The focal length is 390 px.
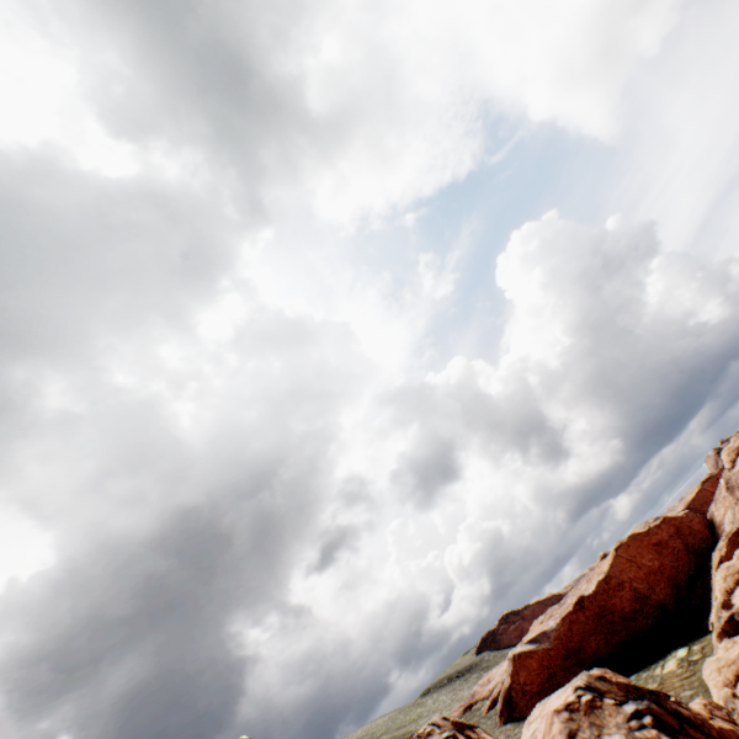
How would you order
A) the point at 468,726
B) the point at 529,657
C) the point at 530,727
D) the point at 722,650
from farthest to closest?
1. the point at 529,657
2. the point at 468,726
3. the point at 530,727
4. the point at 722,650

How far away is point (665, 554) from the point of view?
2124 inches

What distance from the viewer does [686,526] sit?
193 ft

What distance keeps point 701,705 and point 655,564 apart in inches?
1419

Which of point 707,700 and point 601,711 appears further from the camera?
point 707,700

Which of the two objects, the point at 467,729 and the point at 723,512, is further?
the point at 723,512

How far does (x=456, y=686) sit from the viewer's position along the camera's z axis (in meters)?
74.9

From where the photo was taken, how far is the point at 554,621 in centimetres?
5065

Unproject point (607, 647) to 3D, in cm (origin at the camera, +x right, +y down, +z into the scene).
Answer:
(2972, 3452, 4848)

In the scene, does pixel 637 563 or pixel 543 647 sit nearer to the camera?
pixel 543 647

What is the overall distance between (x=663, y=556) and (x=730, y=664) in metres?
32.1

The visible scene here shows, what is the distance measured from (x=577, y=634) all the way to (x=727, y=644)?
936 inches

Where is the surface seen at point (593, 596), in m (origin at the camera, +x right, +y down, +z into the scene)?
(28.63, 29.01, 49.80)

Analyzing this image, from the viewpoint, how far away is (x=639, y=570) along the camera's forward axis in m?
51.2

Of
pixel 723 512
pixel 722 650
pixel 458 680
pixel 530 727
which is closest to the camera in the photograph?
pixel 722 650

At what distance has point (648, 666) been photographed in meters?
39.7

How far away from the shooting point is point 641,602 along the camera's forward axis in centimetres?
4917

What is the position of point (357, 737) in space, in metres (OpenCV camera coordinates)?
(-2.04, 70.83, 76.10)

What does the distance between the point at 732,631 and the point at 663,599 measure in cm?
2159

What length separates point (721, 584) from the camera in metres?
36.0

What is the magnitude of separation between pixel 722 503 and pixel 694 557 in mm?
8958

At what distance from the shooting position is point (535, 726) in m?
32.7

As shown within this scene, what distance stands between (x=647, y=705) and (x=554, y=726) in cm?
491
